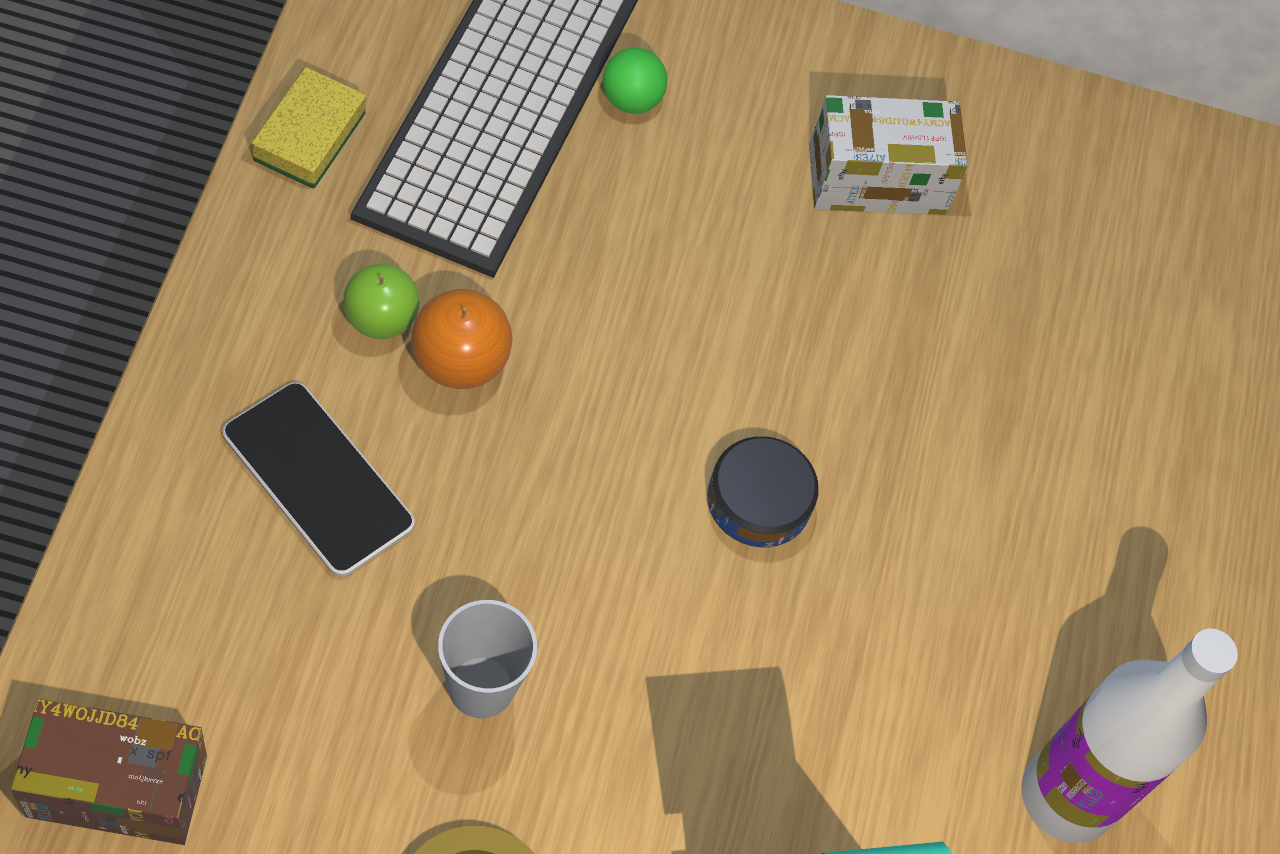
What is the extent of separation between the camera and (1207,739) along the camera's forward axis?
161.5cm

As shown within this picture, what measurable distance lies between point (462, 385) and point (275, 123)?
29.3 centimetres

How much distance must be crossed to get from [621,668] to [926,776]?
0.24m

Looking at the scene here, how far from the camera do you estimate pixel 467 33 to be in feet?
5.97

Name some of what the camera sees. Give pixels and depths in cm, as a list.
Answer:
- sponge [308,127]: 174.1 cm
- keyboard [490,126]: 177.7 cm

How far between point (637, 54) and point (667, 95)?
0.214 feet

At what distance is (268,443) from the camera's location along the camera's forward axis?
1.62 meters

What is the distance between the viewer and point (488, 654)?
1.56 meters

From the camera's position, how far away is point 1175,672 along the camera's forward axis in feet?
4.40

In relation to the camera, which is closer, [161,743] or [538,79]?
[161,743]

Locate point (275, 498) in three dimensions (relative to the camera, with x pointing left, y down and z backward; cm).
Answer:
(28.2, 5.5, -160.5)

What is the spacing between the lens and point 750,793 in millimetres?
1550

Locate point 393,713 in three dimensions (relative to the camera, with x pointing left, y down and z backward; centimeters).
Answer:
(18.3, 21.3, -154.5)

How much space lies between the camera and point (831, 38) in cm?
188.8

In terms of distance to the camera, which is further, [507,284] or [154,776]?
[507,284]

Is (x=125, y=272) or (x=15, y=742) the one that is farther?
(x=125, y=272)

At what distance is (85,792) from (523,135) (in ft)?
2.21

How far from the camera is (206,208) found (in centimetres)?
172.5
